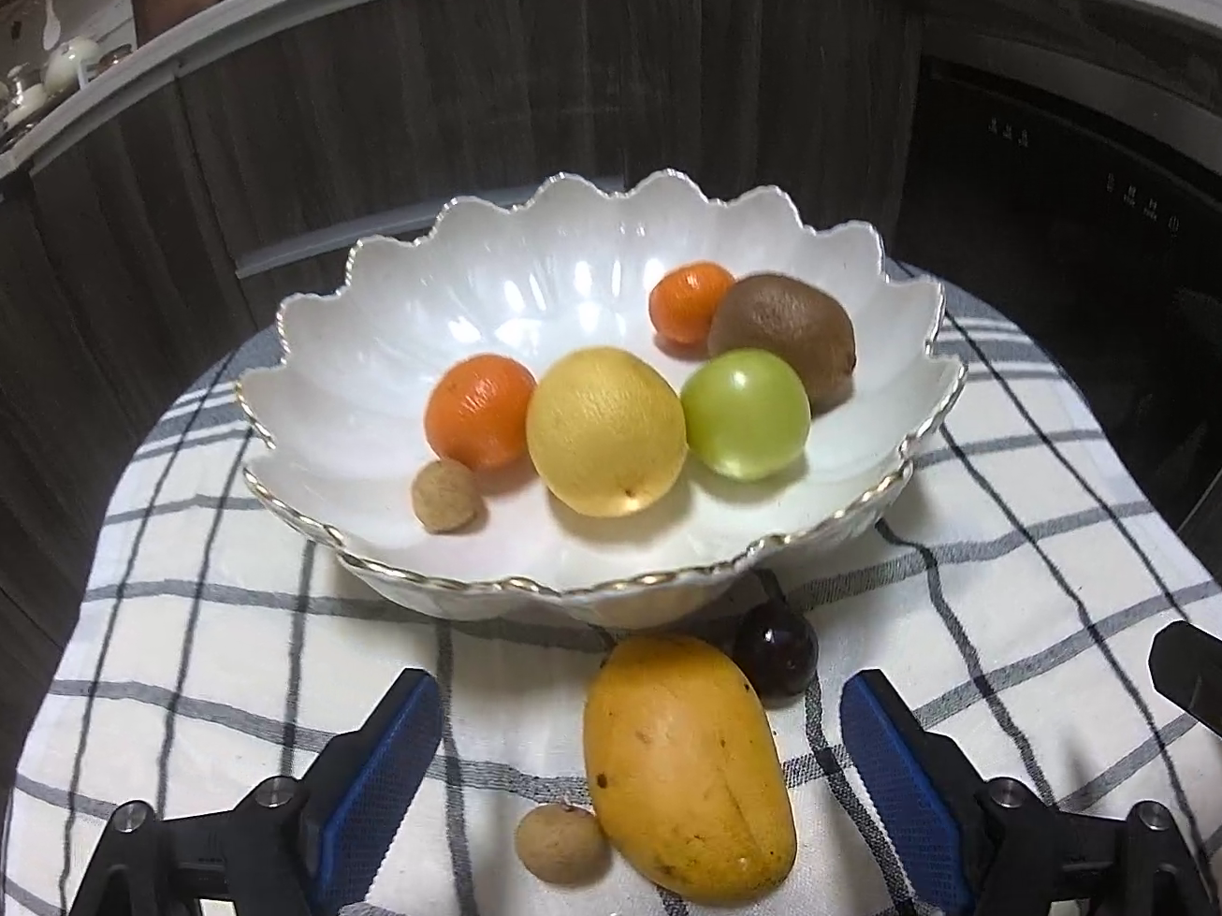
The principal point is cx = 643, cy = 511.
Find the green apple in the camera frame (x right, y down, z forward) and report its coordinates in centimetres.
(3.6, -3.6, 18.8)
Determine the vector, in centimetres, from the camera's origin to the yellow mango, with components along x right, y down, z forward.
(1.0, 5.7, 12.3)
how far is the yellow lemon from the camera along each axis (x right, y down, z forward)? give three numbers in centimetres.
(-1.0, -2.7, 17.3)
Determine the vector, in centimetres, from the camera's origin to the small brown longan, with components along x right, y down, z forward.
(-6.6, -0.9, 18.9)
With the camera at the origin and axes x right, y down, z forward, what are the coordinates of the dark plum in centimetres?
(3.9, 3.6, 15.8)
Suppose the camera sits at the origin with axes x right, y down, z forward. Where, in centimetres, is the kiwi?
(5.6, -7.2, 21.0)
